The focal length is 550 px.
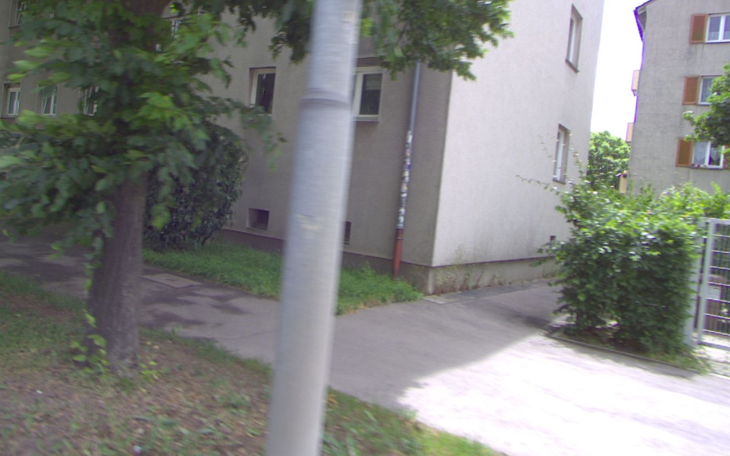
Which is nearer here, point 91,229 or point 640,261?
point 91,229

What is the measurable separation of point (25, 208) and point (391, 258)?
6375 mm

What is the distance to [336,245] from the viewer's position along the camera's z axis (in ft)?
7.03

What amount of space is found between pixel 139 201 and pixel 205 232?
533 cm

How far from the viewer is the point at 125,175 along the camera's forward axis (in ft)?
9.73

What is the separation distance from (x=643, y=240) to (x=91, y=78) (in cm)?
684

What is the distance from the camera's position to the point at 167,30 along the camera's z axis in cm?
310

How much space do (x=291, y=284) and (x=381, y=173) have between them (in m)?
2.60

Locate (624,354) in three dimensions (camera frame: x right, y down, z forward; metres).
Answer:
(3.15, 1.47, 7.00)

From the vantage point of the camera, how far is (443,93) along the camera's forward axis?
832 cm

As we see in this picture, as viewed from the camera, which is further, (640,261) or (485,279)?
(485,279)

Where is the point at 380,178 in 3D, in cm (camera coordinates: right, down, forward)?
(24, -78, 891)

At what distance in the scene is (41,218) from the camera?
2.84m

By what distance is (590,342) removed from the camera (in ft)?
24.3

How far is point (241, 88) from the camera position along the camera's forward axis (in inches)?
422

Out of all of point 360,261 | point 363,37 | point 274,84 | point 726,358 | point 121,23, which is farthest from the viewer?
point 274,84

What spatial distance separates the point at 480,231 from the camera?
977cm

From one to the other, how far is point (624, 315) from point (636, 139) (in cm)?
2271

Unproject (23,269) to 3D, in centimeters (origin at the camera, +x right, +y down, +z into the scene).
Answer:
(-425, 50, 659)

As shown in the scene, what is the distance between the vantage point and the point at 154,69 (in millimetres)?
2796

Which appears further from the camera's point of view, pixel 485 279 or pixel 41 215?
pixel 485 279

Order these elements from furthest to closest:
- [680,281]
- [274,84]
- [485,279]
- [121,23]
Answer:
[274,84], [485,279], [680,281], [121,23]

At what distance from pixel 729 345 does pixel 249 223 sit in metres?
8.14
